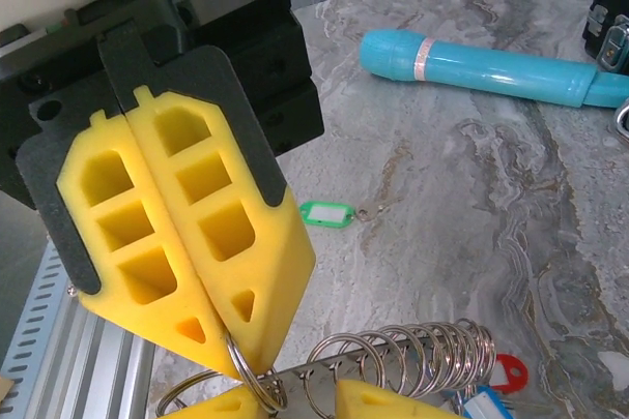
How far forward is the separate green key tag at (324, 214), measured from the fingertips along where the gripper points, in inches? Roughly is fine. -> Around 10 inches.
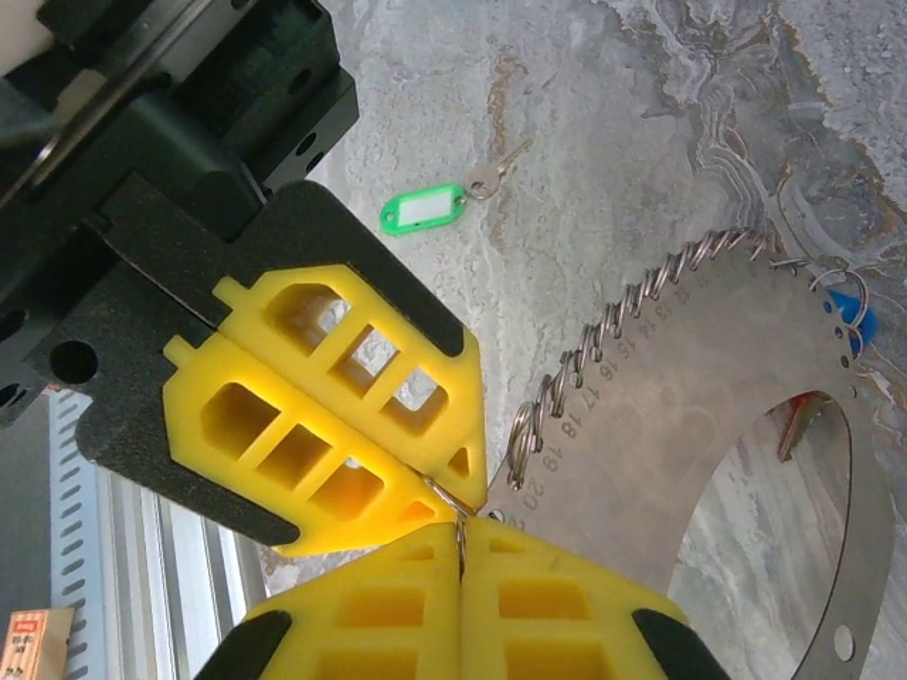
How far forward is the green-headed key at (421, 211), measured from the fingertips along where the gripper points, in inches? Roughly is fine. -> Around 8 inches.
